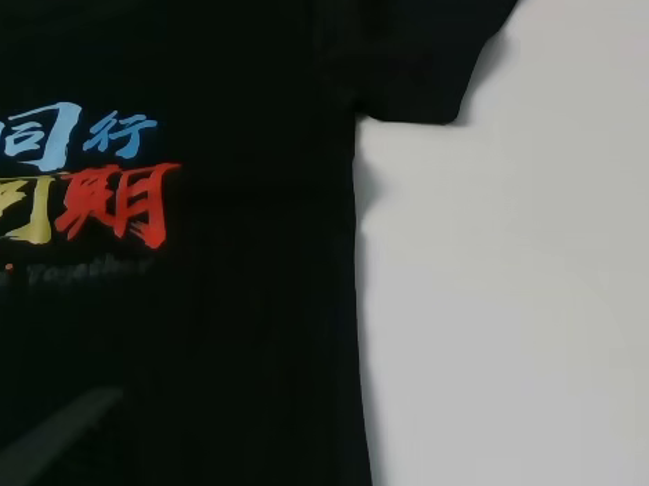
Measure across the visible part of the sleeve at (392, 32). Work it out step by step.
True size ≈ 12.9 cm
Opposite edges: (313, 13), (478, 54)
Size in pixels = √((478 − 313)² + (54 − 13)²) = 170 px
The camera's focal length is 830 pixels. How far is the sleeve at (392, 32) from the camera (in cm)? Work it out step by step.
Depth = focal length × true size / size in pixels = 830 × 12.9 / 170 = 63.0 cm
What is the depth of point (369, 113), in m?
0.54
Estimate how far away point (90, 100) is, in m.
0.56
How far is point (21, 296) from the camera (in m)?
0.45
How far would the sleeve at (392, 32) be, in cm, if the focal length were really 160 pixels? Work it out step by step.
Depth = focal length × true size / size in pixels = 160 × 12.9 / 170 = 12.1 cm
